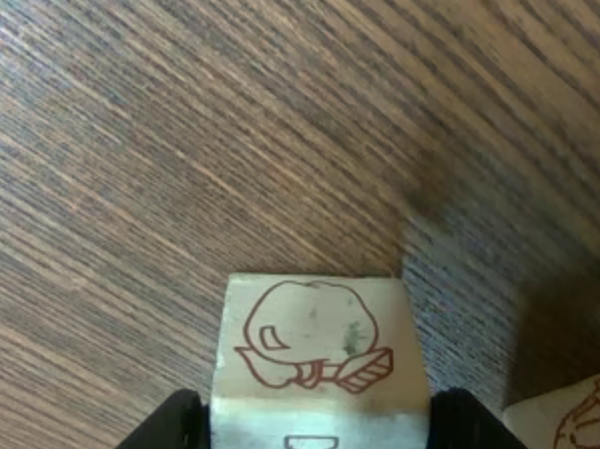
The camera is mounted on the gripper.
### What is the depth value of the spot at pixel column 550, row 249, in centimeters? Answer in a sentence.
In camera coordinates, the spot at pixel column 550, row 249 has a depth of 11.0 cm.

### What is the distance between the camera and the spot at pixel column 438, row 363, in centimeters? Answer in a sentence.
From the viewpoint of this photo, the spot at pixel column 438, row 363 is 12.4 cm away.

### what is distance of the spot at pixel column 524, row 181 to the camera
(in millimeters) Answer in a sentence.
The distance between the lens and the spot at pixel column 524, row 181 is 103 mm.

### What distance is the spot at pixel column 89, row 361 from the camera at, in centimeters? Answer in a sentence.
The distance between the lens and the spot at pixel column 89, row 361 is 12.5 cm.

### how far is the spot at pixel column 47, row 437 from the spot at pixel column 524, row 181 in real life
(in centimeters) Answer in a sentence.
Going straight from the spot at pixel column 524, row 181 to the spot at pixel column 47, row 437 covers 10.6 cm.

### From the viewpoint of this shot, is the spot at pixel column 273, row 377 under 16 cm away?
Yes

